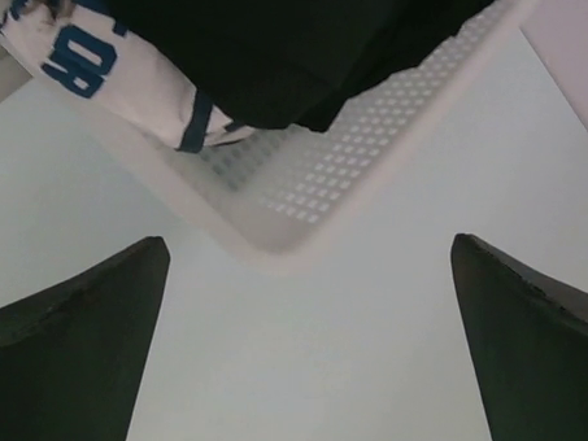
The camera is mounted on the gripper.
**Please verify whether the lens is less than 1 in from the spot at pixel [27, 378]. Yes or no?**
no

**Going by depth from the camera, is the spot at pixel [90, 5] the nearer one relative to the spot at pixel [209, 267]? Yes or no?**
yes

**Farther one, the spot at pixel [83, 311] or the spot at pixel [242, 415]?**
the spot at pixel [242, 415]

**Work out whether the spot at pixel [38, 378] or the spot at pixel [22, 284] is the more distant one.**
the spot at pixel [22, 284]

**Compute the norm of the vector from the spot at pixel [209, 267] to the spot at pixel [27, 378].**
12.0 in

**Compute the norm of the vector from the spot at pixel [22, 284] to the spot at pixel [90, 5].**
7.9 in

